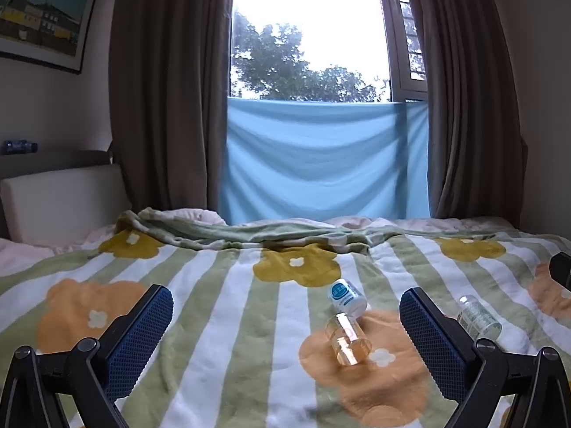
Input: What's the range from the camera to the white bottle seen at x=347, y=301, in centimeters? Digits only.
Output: 50.5
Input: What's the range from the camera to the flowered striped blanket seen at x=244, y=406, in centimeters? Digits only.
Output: 30.5
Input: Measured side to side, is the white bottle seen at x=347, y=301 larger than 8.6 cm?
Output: no
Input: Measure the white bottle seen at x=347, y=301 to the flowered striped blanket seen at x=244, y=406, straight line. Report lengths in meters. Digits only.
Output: 0.285
